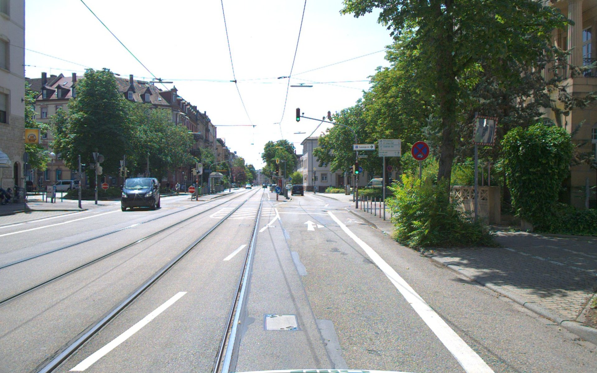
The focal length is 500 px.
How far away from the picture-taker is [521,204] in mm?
16185

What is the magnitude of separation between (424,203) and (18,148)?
105ft

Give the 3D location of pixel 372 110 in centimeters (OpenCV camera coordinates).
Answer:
(603, -608, 4378)

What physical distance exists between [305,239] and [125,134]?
46152 mm

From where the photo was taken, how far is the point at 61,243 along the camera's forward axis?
13118 millimetres

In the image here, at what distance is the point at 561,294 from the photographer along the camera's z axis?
7.38 meters

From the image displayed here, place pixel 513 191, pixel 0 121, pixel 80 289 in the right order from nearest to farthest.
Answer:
pixel 80 289 → pixel 513 191 → pixel 0 121

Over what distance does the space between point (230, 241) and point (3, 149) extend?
27.4 metres

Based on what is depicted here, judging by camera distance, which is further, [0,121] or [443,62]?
[0,121]

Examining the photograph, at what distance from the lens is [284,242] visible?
13.5 metres

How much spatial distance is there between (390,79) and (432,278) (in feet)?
109

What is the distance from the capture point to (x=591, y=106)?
68.1ft

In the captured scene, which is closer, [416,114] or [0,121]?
[0,121]

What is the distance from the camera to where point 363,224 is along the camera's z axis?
70.6 feet

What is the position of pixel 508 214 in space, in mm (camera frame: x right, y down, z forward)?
(7726, 1099, 18885)

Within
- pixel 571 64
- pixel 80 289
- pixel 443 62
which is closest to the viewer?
pixel 80 289

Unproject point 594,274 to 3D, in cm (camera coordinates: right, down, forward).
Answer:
(509, 152, 878)

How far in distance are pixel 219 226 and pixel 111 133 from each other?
4225 centimetres

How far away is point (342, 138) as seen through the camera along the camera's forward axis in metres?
54.1

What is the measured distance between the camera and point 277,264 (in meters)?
9.65

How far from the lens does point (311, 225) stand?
775 inches

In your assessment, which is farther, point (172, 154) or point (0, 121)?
point (172, 154)

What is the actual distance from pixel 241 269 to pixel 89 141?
160 feet
